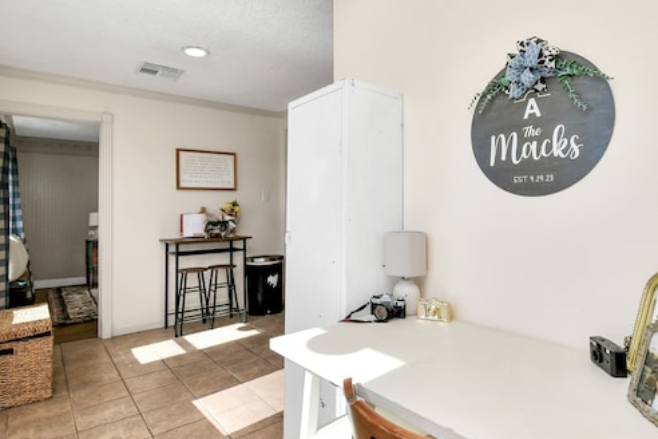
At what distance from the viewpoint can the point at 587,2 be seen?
3.84 ft

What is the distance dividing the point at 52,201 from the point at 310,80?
5.33m

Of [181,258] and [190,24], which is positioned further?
[181,258]

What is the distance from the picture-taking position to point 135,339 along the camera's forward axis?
4056mm

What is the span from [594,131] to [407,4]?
1.06 metres

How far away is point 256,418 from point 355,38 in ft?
7.49

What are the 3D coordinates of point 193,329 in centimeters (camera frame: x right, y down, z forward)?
(-142, 117, 430)

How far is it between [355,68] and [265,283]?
323 cm

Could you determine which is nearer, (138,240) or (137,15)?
(137,15)

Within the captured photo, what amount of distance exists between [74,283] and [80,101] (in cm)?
417

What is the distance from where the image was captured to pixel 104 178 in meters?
4.10

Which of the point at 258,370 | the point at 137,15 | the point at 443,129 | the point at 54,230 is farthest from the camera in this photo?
the point at 54,230

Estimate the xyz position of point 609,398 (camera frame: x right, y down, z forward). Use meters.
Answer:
(0.66, 0.42, 0.87)

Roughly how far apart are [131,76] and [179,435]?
3143mm

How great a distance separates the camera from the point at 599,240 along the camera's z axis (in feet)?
3.74

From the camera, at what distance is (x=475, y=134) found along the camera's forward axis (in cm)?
149

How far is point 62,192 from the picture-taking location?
6.90 m

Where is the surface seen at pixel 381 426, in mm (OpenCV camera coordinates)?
(102, 388, 728)

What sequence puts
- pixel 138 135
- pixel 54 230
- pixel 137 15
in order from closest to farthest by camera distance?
pixel 137 15 → pixel 138 135 → pixel 54 230

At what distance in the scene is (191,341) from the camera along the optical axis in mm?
3911

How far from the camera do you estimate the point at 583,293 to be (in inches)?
46.2

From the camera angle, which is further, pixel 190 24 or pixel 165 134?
pixel 165 134

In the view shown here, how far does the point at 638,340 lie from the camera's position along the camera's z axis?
3.14 ft
